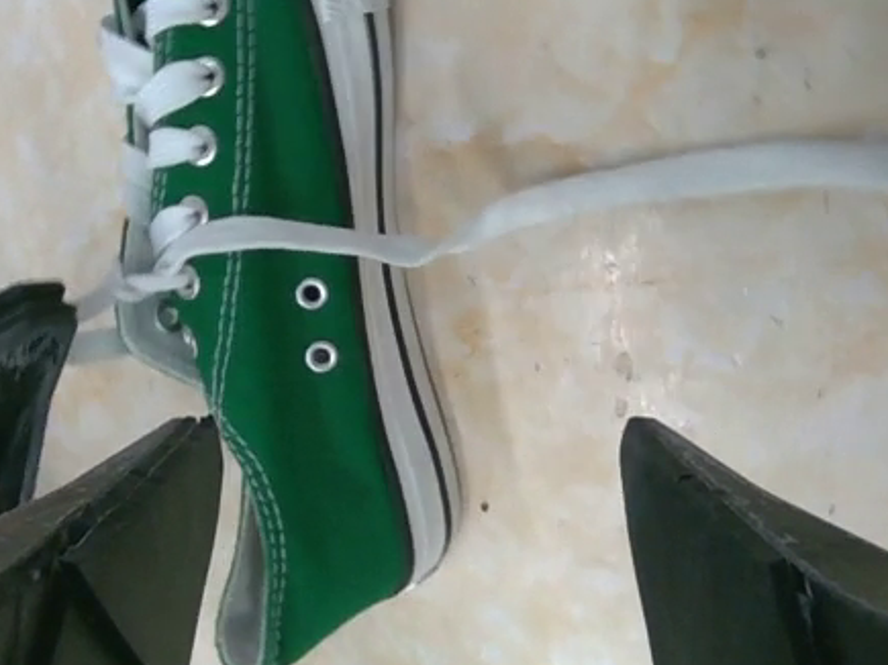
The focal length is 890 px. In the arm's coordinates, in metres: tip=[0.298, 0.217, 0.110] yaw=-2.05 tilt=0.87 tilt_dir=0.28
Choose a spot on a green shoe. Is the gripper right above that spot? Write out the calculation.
Green shoe: pixel (248, 29)
Going straight down, the gripper lands at: (657, 313)
Error right in the image ≈ -0.091 m
Error up in the image ≈ 0.068 m
Image right, in the arm's axes = (cos(yaw), sin(yaw)) = (cos(-2.05), sin(-2.05)) = (-0.461, -0.887)
Image up, in the arm's axes = (-sin(yaw), cos(yaw)) = (0.887, -0.461)
Move = error right × image right + error up × image up = -0.091 × (-0.461, -0.887) + 0.068 × (0.887, -0.461) = (0.102, 0.049) m
Goal = tip + move = (0.298, 0.217) + (0.102, 0.049) = (0.400, 0.266) m
Length of the move = √(0.102² + 0.049²) = 0.113 m
Lined up (within 0.02 m)? 0.113 ≥ 0.02, so no
